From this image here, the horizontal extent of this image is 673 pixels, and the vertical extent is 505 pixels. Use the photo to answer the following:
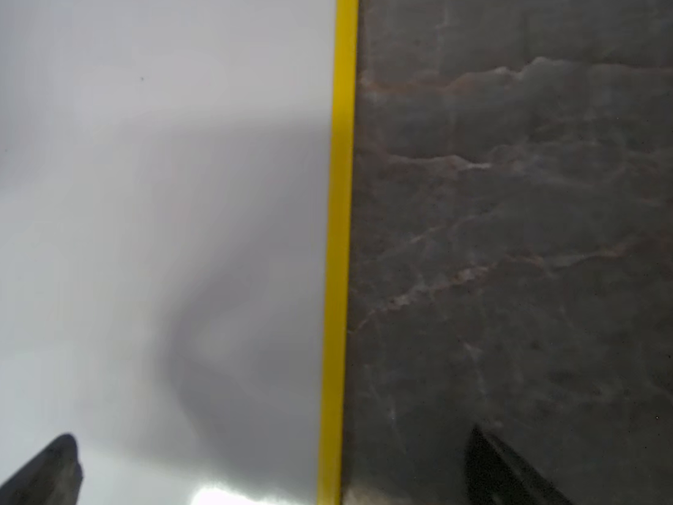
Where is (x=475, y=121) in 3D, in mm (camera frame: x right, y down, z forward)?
(32, -30, 105)

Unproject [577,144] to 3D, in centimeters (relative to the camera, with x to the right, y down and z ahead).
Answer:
(5.3, -2.3, 10.2)

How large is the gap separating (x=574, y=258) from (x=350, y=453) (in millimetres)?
68

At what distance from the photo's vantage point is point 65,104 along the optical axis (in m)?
0.118

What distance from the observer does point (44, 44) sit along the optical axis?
0.392ft

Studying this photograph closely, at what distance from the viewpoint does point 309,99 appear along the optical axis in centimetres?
10.9

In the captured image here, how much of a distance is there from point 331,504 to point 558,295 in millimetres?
72

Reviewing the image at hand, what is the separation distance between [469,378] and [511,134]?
0.054m

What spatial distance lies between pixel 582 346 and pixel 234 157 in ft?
0.307

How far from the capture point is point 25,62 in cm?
12.0

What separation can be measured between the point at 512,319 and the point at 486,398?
1.8 centimetres

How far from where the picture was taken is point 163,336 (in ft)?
0.377

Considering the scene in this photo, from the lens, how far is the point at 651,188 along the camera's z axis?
0.100 m

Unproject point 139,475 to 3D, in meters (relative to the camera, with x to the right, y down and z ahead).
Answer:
(-0.058, 0.061, 0.116)

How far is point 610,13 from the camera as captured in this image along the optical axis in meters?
0.101

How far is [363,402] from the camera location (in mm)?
108

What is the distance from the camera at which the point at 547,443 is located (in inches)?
4.07

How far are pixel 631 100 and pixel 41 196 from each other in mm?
161
